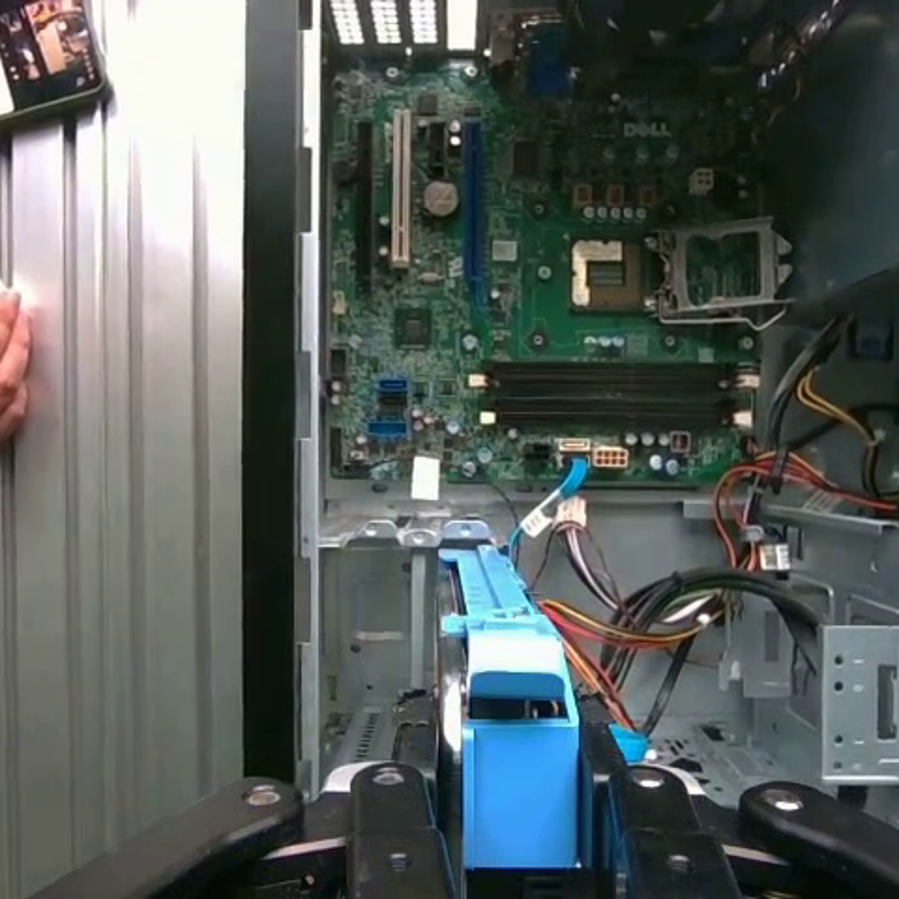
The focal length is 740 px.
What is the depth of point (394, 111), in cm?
42.4
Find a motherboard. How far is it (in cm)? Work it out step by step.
Position in the image: (553, 261)
Edge pixels: (554, 477), (558, 67)
Size in pixels = √((558 - 554)² + (477 - 67)²) = 410 px
Real size ≈ 23.1 cm
Distance = focal length · real size / size in pixels = 740 · 23.1 / 410 = 41.7 cm
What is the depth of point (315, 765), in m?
0.279
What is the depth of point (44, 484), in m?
0.444
